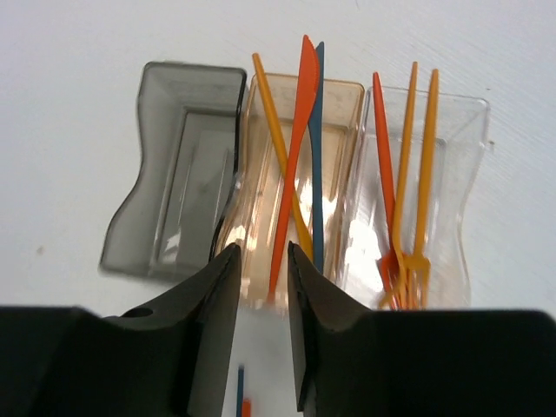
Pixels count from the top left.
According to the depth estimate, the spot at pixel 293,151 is 243 millimetres from the camera.
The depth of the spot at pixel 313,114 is 240 millimetres.
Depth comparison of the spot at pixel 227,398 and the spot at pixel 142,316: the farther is the spot at pixel 227,398.
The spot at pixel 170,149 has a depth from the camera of 309 millimetres.
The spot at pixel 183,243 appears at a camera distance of 297 millimetres.
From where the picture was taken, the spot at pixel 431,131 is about 230 millimetres away.
